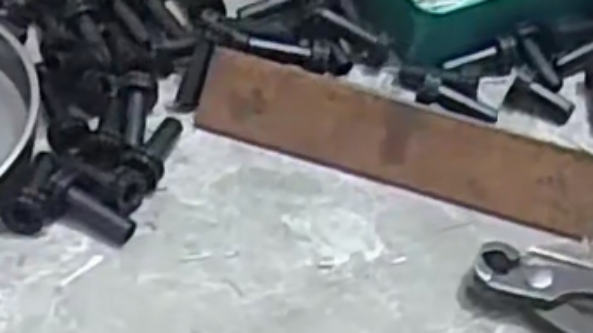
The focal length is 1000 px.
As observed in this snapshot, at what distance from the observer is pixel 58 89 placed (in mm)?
455

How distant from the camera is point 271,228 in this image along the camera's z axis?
42.1 centimetres

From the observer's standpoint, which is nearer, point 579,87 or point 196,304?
point 196,304

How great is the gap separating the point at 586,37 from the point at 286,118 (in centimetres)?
16.9

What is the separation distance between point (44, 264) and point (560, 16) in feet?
0.914

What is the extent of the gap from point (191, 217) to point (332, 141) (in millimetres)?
72

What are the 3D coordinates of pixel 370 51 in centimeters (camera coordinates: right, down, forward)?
(3.6, -5.6, 49.4)

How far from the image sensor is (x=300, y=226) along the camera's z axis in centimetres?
42.3

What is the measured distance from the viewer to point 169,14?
0.501 m

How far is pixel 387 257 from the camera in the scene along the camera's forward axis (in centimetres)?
41.4

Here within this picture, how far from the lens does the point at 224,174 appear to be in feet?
1.448

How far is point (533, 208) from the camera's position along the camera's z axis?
42.8cm

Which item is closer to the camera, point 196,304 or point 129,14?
point 196,304

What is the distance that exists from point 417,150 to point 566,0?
0.433 feet

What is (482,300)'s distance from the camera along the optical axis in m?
0.399

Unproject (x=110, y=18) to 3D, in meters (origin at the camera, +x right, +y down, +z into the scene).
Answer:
(-0.088, -0.070, 0.491)

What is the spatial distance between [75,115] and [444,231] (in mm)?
170

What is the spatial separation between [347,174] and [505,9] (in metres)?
0.123

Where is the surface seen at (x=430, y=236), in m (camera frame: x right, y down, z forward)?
(0.057, 0.030, 0.424)

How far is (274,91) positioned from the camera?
1.477ft
